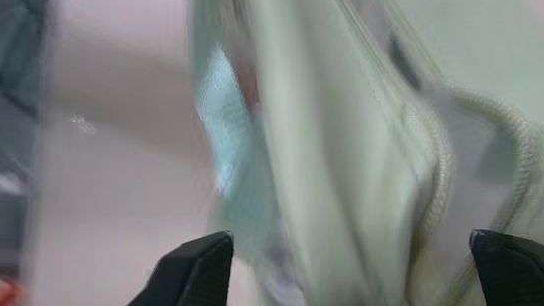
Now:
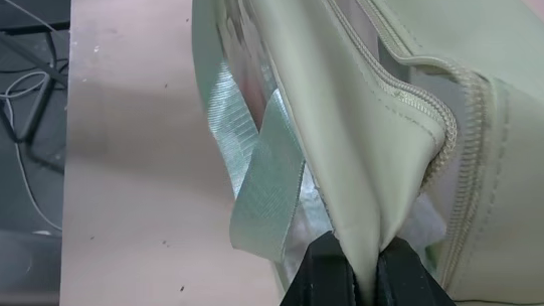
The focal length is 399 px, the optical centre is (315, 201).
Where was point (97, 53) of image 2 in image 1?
[81, 2]
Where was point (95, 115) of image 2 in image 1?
[76, 70]
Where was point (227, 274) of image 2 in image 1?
hidden
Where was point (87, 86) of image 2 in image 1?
[71, 37]
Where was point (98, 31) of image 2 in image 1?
out of view
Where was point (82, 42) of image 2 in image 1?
out of view
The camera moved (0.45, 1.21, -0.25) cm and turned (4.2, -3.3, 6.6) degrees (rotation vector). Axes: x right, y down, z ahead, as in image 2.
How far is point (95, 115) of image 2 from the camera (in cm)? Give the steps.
Match in image 1: (76, 70)
Lens distortion: small
With the camera's turn undone = (76, 70) rotated by (-4.2, 3.3, -6.6) degrees = (99, 131)
Parallax in y = 131 − 115 = 16 px
Pixels from centre = 131 − 201 = -70 px
Depth = (focal length × move down − pixels from centre × move ahead) ÷ parallax = (399 × 1.21 − (-70) × (-0.25)) ÷ 16 = (482.79 − 17.5) ÷ 16 = 465.29 ÷ 16 = 29.1 cm
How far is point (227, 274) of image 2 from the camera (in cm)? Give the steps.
Match in image 1: hidden, so can't triangulate
Depth by eye ≈ 21.7 cm
